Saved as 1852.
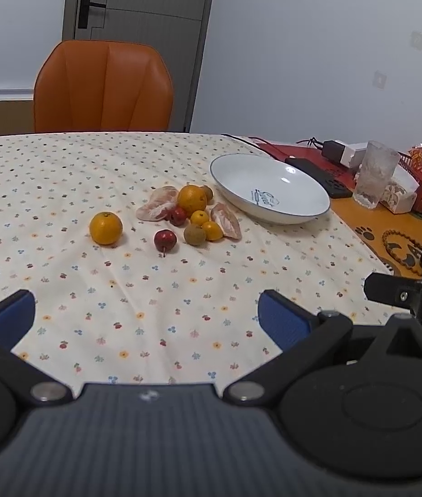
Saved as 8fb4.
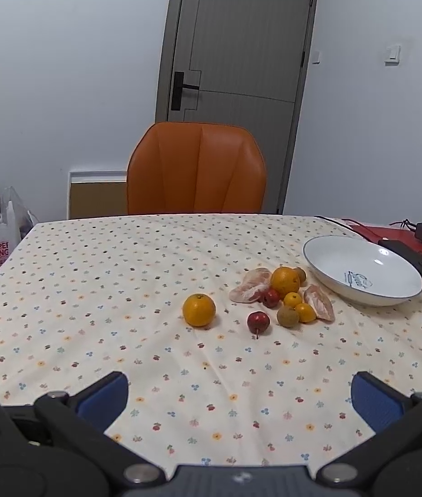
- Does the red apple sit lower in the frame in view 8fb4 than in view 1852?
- Yes.
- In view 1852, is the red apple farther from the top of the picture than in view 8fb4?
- No.
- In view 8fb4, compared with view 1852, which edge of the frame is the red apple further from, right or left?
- Left.
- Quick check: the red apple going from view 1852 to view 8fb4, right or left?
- Right.
